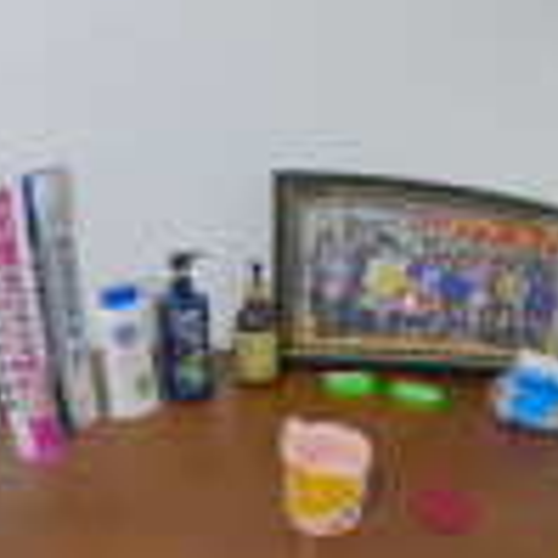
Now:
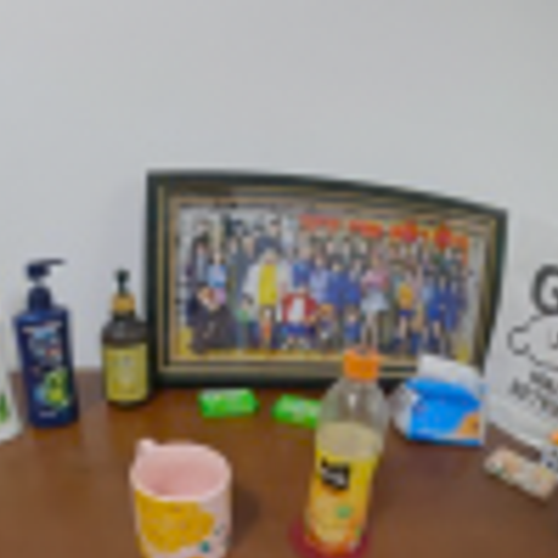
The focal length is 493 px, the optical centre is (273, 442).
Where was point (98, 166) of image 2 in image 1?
[223, 161]
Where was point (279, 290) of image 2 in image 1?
[394, 283]
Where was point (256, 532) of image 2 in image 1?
[381, 503]
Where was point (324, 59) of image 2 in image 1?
[429, 68]
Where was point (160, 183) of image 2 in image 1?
[289, 181]
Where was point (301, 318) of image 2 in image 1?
[414, 309]
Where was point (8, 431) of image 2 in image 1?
[148, 406]
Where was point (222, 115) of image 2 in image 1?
[339, 118]
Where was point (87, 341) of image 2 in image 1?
[221, 324]
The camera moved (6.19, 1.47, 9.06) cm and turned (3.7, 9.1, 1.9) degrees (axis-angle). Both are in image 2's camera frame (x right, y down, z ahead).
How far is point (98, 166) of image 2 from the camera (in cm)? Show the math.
Same point in image 1: (223, 161)
Lens distortion: too large to triangulate
Depth by eye ≈ 68.1 cm
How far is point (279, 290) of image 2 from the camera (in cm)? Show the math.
Same point in image 1: (394, 283)
Lens distortion: too large to triangulate
Depth by eye ≈ 76.7 cm
